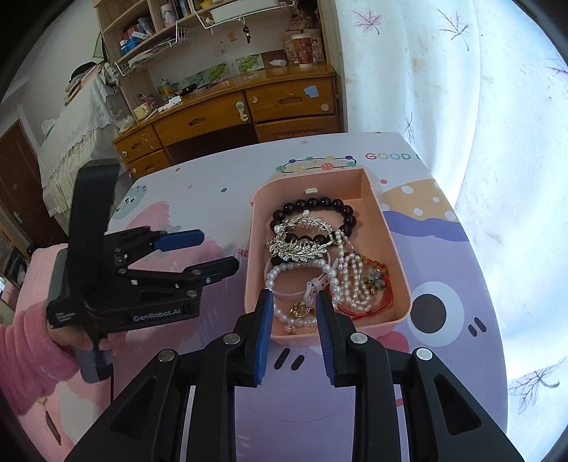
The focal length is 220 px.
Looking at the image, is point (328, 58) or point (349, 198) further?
point (328, 58)

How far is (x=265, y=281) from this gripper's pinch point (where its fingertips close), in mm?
71

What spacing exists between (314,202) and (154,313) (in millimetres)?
216

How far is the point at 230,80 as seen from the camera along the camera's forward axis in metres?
0.850

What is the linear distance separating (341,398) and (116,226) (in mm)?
515

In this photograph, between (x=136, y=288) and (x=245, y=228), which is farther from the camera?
(x=245, y=228)

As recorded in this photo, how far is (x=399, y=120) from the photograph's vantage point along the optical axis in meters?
0.391

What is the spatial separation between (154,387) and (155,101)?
1.636 metres

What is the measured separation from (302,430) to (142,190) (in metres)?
0.561

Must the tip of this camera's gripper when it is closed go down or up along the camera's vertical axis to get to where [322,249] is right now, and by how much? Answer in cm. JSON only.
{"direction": "up", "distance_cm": 3.1}

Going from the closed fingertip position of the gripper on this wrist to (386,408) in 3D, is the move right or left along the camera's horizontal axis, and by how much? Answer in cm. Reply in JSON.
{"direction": "right", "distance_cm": 2.4}

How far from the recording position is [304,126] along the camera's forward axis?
0.809m

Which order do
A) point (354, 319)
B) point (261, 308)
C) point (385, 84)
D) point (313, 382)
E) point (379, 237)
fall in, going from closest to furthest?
point (261, 308)
point (313, 382)
point (354, 319)
point (379, 237)
point (385, 84)

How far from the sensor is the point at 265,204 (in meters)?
0.258

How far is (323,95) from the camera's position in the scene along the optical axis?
68.7cm

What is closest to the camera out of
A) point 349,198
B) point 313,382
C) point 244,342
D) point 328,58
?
point 244,342

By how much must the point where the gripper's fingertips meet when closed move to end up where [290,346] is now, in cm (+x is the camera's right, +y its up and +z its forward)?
(-0.3, -5.3, 4.7)

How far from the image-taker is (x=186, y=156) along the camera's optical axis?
99.6cm

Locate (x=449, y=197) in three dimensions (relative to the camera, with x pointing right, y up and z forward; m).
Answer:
(0.233, 0.068, 0.256)

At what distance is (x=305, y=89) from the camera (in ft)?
2.213

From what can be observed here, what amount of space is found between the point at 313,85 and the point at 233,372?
0.878 meters

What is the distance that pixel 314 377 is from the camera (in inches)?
6.43

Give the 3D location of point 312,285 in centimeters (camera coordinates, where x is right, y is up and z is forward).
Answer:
(1.7, -3.7, 18.8)

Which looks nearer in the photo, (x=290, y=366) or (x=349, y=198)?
(x=290, y=366)

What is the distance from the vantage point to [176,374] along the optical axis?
2.26 inches

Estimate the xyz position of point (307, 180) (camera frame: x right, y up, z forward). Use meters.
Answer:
(0.018, 0.075, 0.254)

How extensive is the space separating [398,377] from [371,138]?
0.425 m
